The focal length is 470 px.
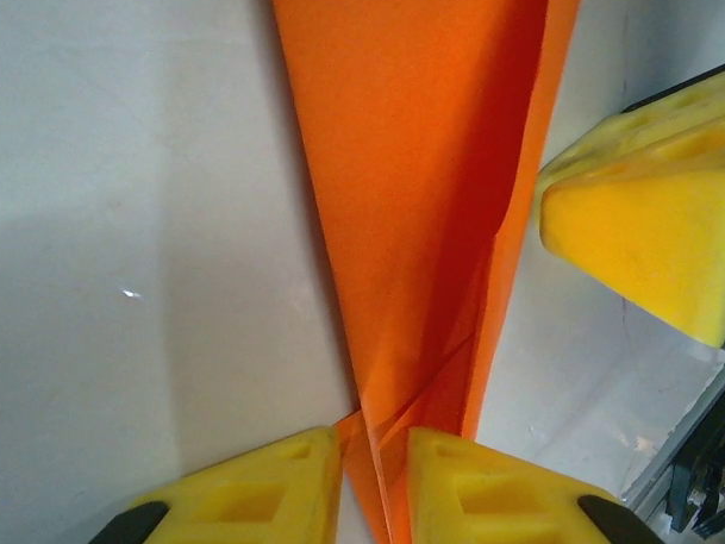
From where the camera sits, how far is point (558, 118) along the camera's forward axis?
112 mm

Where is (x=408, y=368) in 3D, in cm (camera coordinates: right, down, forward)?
(1.0, 2.0, 9.9)

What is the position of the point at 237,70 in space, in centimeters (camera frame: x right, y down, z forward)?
(-1.7, -2.7, 6.3)

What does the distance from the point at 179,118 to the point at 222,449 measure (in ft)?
0.171

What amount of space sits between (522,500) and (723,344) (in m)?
0.049

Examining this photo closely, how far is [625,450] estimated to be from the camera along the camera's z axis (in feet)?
0.704

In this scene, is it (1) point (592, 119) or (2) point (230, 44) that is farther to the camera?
(1) point (592, 119)

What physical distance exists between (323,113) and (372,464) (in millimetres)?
72

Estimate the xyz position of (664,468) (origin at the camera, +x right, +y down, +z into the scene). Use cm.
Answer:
(17.8, 11.6, 27.1)

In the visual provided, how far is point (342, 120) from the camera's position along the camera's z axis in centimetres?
7.5

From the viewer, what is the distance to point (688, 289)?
8.4cm

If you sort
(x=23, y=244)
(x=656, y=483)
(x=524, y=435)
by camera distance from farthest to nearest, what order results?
(x=656, y=483) → (x=524, y=435) → (x=23, y=244)

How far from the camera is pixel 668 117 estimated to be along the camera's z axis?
0.108 meters

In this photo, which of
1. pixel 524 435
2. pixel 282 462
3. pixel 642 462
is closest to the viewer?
pixel 282 462

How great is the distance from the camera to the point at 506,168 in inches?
4.02

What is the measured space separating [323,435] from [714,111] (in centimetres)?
10.6

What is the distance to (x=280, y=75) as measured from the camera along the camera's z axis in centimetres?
6.8

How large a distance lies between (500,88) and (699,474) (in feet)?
1.098

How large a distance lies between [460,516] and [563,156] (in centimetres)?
8.9

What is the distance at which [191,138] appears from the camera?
0.203ft

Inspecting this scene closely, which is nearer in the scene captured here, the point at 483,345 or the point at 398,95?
the point at 398,95

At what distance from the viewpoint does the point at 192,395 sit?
72mm

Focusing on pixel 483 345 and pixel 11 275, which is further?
pixel 483 345
